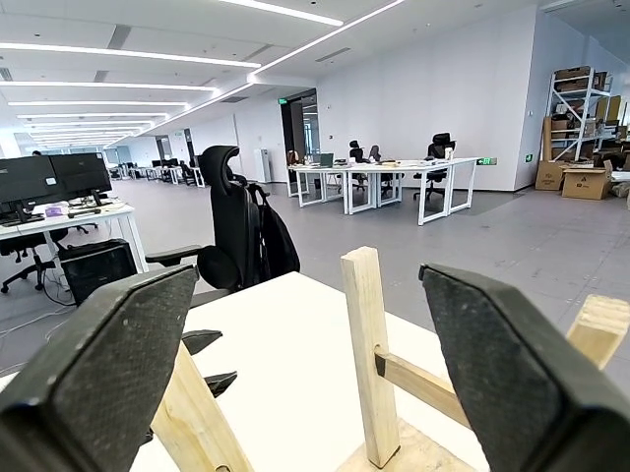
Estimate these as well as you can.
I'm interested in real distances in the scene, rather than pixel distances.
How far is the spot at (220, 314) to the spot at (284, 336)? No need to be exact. 192 millimetres
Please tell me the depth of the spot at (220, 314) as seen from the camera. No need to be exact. 679 millimetres
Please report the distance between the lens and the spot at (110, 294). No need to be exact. 67 millimetres
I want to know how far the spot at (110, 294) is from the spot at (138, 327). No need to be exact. 10 millimetres
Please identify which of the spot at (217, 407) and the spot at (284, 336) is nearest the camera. The spot at (217, 407)
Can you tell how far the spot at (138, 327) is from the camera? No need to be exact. 69 millimetres
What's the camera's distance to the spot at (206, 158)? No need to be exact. 1032 millimetres
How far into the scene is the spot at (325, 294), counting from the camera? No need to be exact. 713 millimetres
